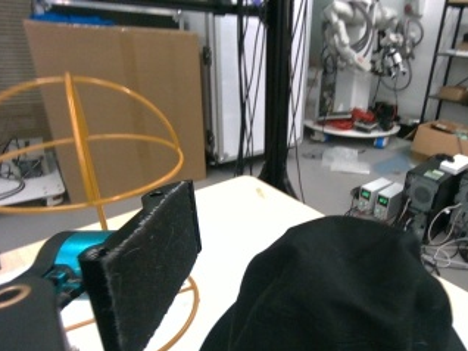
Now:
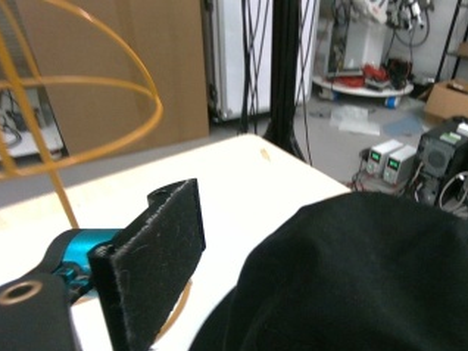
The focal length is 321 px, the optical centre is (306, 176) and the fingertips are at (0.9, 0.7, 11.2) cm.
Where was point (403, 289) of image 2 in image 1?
[359, 279]
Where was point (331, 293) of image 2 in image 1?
[306, 277]
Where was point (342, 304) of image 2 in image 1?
[313, 284]
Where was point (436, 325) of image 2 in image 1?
[377, 298]
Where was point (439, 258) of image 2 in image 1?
[385, 259]
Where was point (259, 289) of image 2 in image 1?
[256, 286]
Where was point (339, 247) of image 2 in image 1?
[314, 252]
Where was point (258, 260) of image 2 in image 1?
[255, 266]
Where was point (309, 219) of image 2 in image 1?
[294, 234]
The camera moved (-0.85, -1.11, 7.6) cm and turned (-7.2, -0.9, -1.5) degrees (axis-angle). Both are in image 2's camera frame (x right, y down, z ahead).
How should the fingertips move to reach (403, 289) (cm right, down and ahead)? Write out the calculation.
Same point in image 1: (359, 279)
Lens distortion: small
With the camera's turn undone = (359, 279) rotated by (7.2, 0.9, 1.5) degrees = (360, 238)
Parallax in y = 238 - 289 = -51 px
Pixels from centre = 238 - 176 = 62 px
Depth = (focal length * move down - pixels from centre * move ahead) / parallax = (321 * (-1.11) - 62 * 7.6) / (-51) = (-356.31 - 471.2) / (-51) = -827.51 / (-51) = 16.2 cm
Right of the camera = (x - centre x) * depth / focal length = (403 - 306) * 16.2 / 321 = 4.9 cm
Down from the camera = (y - centre y) * depth / focal length = (289 - 176) * 16.2 / 321 = 5.7 cm
Offset = (right, down, depth) - fingertips = (4.9, 5.7, 16.2) - (0.9, 0.7, 11.2) = (4.0, 5.0, 5.0) cm
Between the fingers? no
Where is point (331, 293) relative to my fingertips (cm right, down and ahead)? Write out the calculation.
Same point in image 1: (306, 277)
Lens distortion: small
With the camera's turn undone = (306, 277) rotated by (7.2, 0.9, 1.5) degrees = (309, 234)
Parallax in y = 234 - 293 = -59 px
Pixels from centre = 234 - 176 = 58 px
Depth = (focal length * move down - pixels from centre * move ahead) / parallax = (321 * (-1.11) - 58 * 7.6) / (-59) = (-356.31 - 440.8) / (-59) = -797.11 / (-59) = 13.5 cm
Right of the camera = (x - centre x) * depth / focal length = (331 - 306) * 13.5 / 321 = 1.1 cm
Down from the camera = (y - centre y) * depth / focal length = (293 - 176) * 13.5 / 321 = 4.9 cm
Offset = (right, down, depth) - fingertips = (1.1, 4.9, 13.5) - (0.9, 0.7, 11.2) = (0.2, 4.2, 2.3) cm
Between the fingers? no
